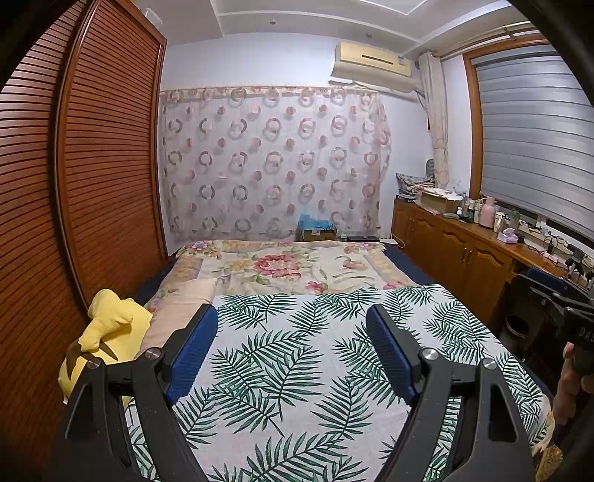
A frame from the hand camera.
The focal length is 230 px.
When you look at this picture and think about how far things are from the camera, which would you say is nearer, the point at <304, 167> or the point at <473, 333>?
The point at <473, 333>

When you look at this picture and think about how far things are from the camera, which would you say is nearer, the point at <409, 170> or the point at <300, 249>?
The point at <300, 249>

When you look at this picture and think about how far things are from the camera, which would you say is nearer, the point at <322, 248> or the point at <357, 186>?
The point at <322, 248>

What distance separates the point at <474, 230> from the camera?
128 cm

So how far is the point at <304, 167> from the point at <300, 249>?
96 cm

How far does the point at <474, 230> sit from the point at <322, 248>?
117 cm

